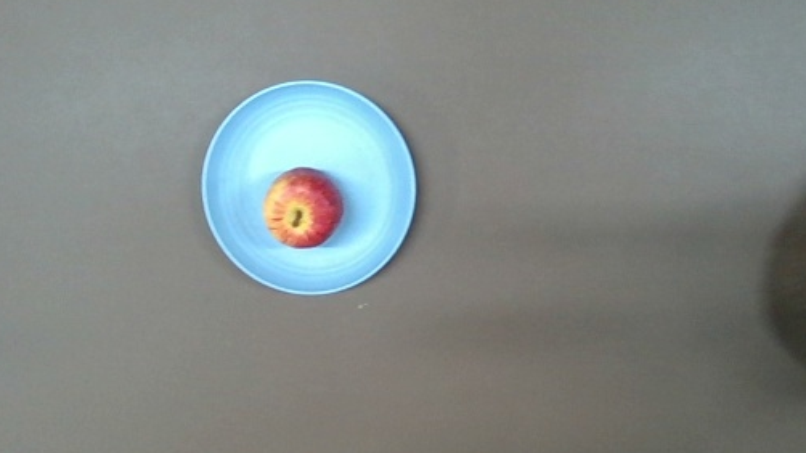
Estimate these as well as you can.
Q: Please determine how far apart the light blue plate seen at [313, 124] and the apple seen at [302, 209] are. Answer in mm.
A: 94
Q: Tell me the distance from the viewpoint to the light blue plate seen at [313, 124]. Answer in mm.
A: 589
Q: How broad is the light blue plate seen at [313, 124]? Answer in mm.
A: 201
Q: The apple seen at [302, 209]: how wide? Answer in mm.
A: 68
